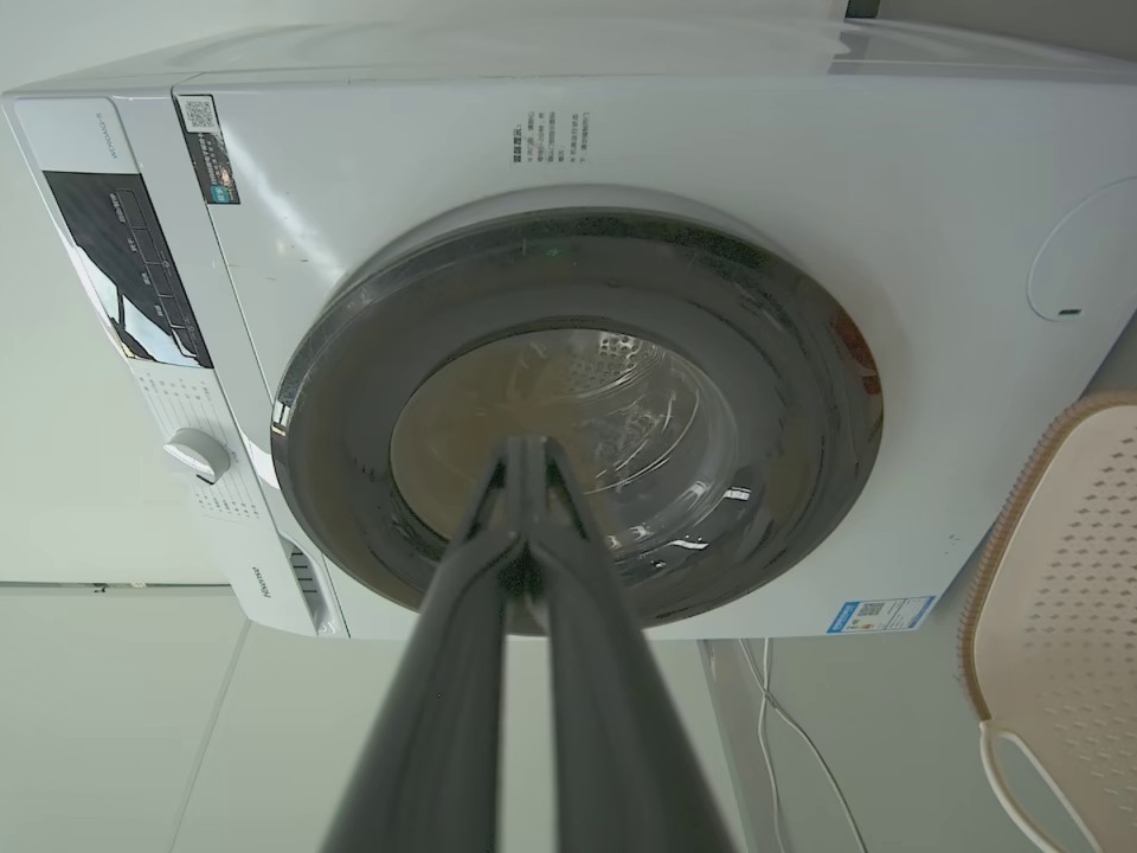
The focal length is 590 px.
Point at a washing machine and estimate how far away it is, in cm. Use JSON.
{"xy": [740, 247], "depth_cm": 34.4}
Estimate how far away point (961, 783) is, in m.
0.682
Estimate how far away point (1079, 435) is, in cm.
39.0
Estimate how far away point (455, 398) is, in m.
0.510
